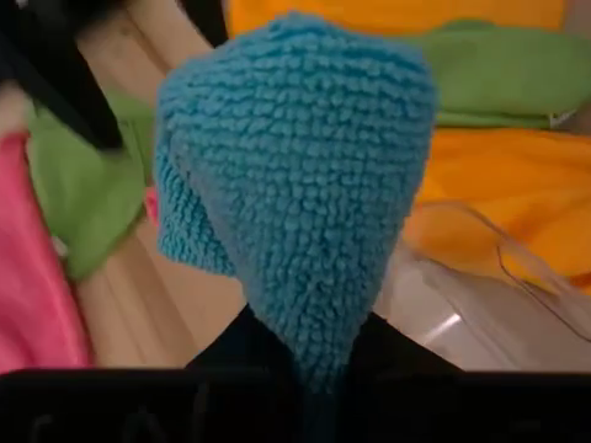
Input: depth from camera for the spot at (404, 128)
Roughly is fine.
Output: 67 mm or so.
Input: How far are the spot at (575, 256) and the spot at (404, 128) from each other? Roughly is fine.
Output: My estimate is 265 mm.
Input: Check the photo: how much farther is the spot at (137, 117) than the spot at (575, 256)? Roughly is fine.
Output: That's about 120 mm.
